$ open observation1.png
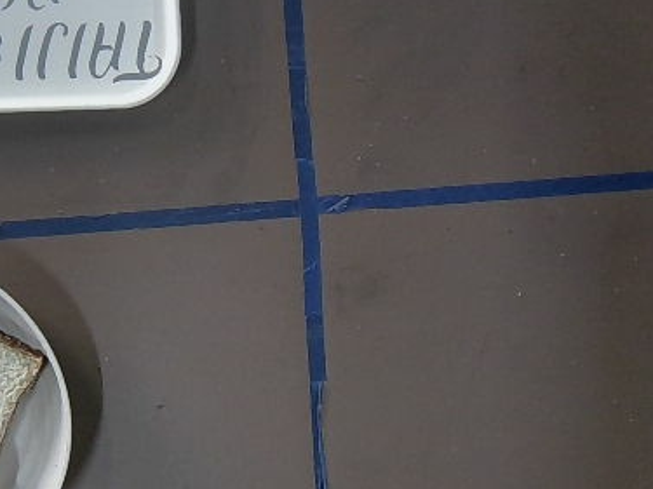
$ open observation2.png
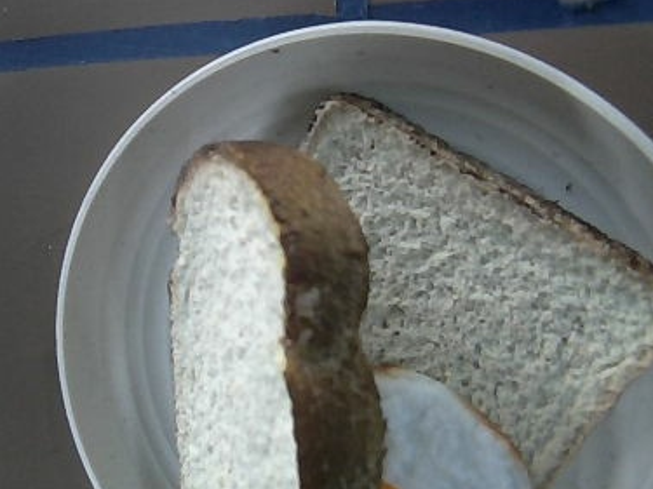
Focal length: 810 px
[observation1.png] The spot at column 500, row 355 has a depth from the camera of 475 mm.
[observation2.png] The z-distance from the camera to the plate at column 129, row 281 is 259 mm.
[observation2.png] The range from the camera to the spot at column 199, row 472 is 172 mm.
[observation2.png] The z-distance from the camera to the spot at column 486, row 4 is 221 mm.
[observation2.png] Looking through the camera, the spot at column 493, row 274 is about 207 mm away.
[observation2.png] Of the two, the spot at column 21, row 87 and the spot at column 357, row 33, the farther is the spot at column 21, row 87.
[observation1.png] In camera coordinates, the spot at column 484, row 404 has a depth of 476 mm.
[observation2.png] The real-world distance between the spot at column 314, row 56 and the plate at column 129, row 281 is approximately 95 mm.
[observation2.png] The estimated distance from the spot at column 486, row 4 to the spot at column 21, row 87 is 157 mm.
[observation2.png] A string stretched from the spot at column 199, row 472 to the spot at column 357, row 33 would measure 112 mm.
